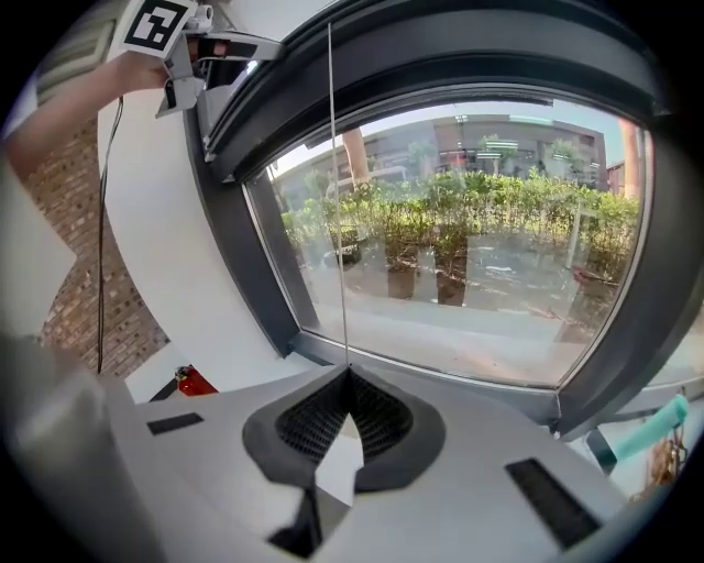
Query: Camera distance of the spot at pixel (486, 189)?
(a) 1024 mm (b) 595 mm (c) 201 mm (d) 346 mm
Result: (c)
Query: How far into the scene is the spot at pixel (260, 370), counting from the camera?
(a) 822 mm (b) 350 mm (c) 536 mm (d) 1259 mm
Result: (c)
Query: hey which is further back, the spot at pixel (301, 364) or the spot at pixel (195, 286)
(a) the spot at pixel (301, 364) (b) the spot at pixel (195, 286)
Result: (a)
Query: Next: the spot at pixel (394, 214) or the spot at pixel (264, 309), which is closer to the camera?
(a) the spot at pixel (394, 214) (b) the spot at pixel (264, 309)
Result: (a)
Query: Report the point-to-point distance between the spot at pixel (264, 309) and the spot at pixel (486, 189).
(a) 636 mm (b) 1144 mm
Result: (a)
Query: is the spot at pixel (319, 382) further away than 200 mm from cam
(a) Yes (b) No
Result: (b)
